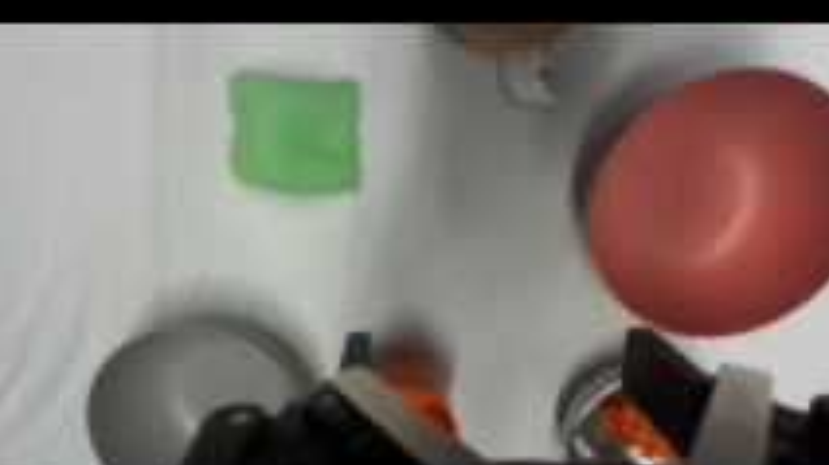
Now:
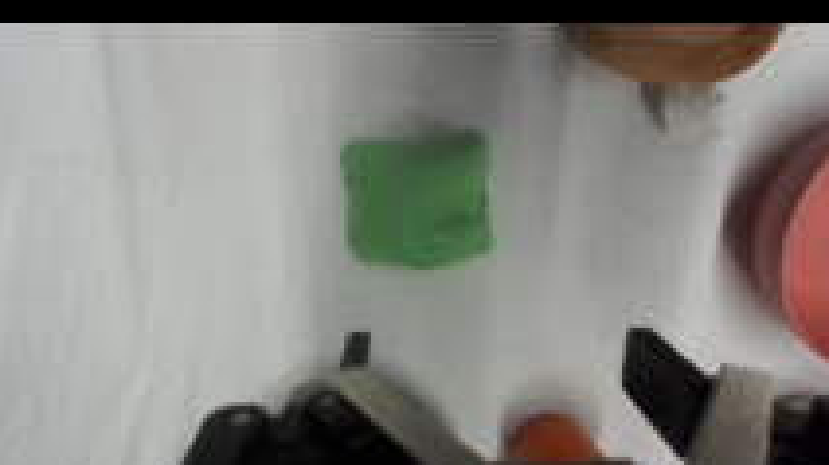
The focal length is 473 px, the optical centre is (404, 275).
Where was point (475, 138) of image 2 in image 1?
[350, 83]
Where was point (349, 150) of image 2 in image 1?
[237, 80]
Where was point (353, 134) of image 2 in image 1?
[242, 66]
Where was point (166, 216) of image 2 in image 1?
[70, 125]
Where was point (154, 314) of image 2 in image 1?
[55, 216]
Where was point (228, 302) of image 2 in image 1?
[123, 212]
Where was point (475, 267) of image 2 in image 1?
[346, 203]
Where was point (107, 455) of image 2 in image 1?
[3, 346]
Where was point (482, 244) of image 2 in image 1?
[353, 182]
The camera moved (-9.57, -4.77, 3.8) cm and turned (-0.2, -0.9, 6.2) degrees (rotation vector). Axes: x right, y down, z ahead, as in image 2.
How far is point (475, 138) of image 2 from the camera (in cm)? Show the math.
In image 1: (350, 83)
Lens distortion: small
Without the rotation = (350, 83) rotated by (0.2, 0.9, -6.2) degrees = (337, 88)
Disparity in x = 337 − 475 = -138 px
Pixels from centre = 337 − 404 = -67 px
Depth = (focal length × move right − pixels from centre × move ahead) / disparity = (473 × (-9.57) − (-67) × 3.8) / (-138) = (-4526.61 − (-254.6)) / (-138) = -4272.01 / (-138) = 31.0 cm
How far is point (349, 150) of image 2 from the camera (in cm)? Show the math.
In image 1: (237, 80)
Lens distortion: small
Without the rotation = (237, 80) rotated by (0.2, 0.9, -6.2) degrees = (225, 98)
Disparity in x = 225 − 349 = -124 px
Pixels from centre = 225 − 404 = -179 px
Depth = (focal length × move right − pixels from centre × move ahead) / disparity = (473 × (-9.57) − (-179) × 3.8) / (-124) = (-4526.61 − (-680.2)) / (-124) = -3846.41 / (-124) = 31.0 cm
